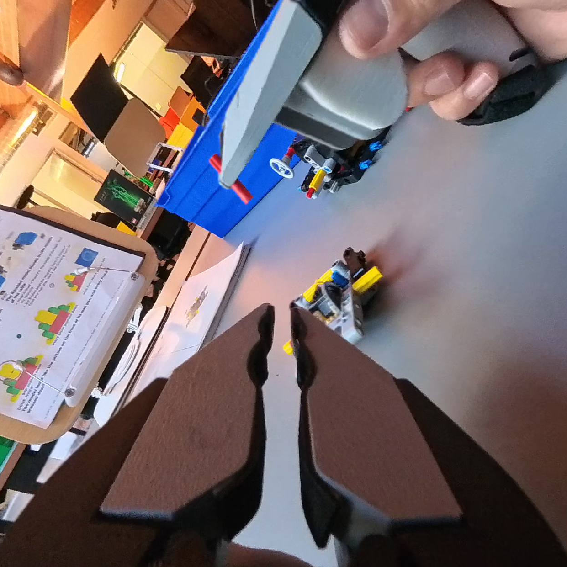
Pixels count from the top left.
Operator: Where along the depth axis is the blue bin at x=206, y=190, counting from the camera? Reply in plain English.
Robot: That's 50.5 cm.
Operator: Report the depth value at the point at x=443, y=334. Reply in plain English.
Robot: 15.7 cm.
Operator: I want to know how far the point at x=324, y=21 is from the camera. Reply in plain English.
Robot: Roughly 14.5 cm from the viewpoint.
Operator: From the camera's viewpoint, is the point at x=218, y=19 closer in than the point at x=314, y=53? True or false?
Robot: false
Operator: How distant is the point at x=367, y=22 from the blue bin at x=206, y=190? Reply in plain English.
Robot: It comes to 38.3 cm.
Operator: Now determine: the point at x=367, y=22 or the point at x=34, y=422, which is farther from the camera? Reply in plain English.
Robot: The point at x=34, y=422, I'd say.
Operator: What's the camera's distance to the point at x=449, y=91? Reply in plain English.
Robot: Close to 18.9 cm.
